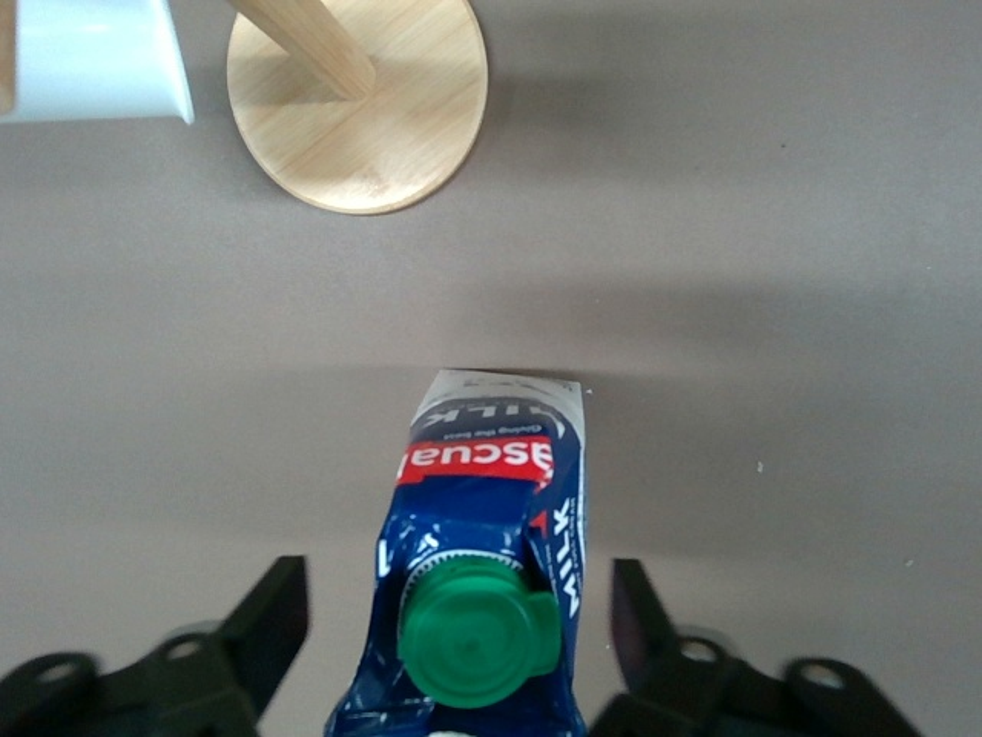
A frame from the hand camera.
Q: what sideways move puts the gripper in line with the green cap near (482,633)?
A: Right: 0.3 in.
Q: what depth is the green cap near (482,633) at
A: 4.9 in.
